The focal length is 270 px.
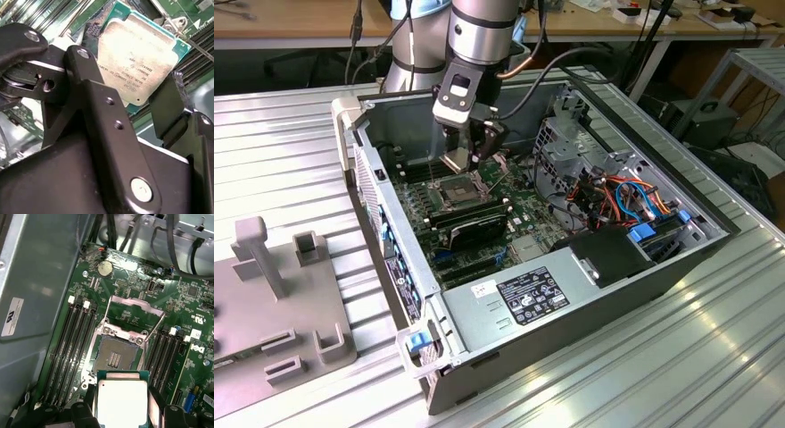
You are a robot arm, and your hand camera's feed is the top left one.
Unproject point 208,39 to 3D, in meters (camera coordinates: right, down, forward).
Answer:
(0.087, -0.058, 0.228)

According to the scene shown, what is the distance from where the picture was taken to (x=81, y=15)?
22.0 centimetres

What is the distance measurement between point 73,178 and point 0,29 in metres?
0.064

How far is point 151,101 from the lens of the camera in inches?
6.25

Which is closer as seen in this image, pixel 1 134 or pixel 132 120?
pixel 132 120

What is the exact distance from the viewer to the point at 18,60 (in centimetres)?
9.6

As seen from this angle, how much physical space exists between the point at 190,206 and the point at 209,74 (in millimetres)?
193

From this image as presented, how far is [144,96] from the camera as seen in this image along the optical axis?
162 millimetres

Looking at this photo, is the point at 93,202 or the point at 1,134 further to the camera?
the point at 1,134

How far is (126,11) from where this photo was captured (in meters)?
0.134

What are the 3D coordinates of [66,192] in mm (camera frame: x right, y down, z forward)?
(-10, 20, 64)

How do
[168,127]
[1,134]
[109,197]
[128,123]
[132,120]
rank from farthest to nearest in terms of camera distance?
[1,134]
[132,120]
[168,127]
[128,123]
[109,197]

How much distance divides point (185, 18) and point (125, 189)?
192 millimetres

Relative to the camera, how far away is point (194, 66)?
24.5 cm

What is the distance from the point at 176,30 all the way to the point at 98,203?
19.2 centimetres

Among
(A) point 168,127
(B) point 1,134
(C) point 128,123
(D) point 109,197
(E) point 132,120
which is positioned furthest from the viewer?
(B) point 1,134

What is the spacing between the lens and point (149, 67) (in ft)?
0.490

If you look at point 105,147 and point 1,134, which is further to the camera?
point 1,134

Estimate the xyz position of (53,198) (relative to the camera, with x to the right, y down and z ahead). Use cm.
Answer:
(-1.2, 2.1, 6.1)

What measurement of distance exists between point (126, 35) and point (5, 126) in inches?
8.72

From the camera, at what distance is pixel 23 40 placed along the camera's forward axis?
0.331 feet

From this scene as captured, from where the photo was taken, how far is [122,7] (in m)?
0.133

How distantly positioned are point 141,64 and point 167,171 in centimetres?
7.5
